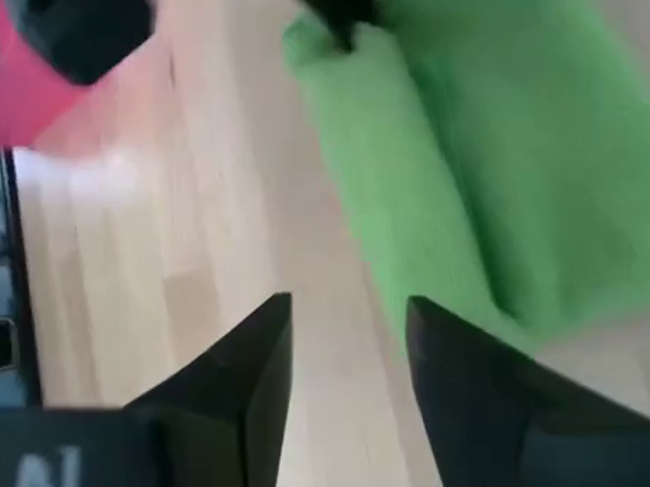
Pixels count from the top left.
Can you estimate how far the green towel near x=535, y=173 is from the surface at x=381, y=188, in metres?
0.055 metres
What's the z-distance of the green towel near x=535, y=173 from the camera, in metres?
0.171 metres
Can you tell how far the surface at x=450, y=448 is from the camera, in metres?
0.081 metres
